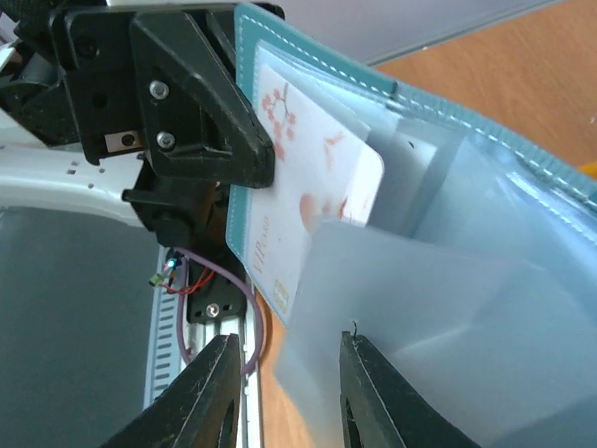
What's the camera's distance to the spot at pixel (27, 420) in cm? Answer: About 45 cm
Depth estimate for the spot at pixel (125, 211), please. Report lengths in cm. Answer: About 37 cm
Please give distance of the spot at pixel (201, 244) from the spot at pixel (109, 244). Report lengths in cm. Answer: About 20 cm
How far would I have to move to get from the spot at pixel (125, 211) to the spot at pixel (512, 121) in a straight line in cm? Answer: About 43 cm
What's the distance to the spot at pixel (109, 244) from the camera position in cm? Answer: About 55 cm
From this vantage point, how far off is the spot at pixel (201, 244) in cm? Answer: About 43 cm
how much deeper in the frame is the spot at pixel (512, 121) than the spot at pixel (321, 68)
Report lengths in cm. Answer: About 36 cm
